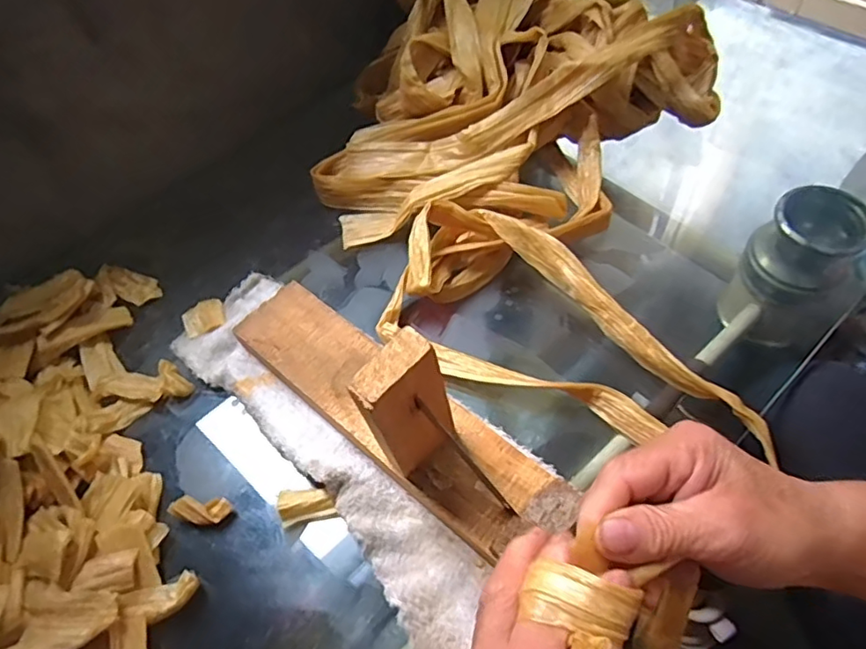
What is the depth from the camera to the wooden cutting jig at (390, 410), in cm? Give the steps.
Edges: (285, 285), (560, 528)
True size across the line of sight ≈ 21.3 cm
Size in pixels = sqrt((560 - 285)^2 + (528 - 285)^2) = 367 px
Focal length ≈ 590 px
Distance = focal length * true size / size in pixels = 590 * 21.3 / 367 = 34.2 cm
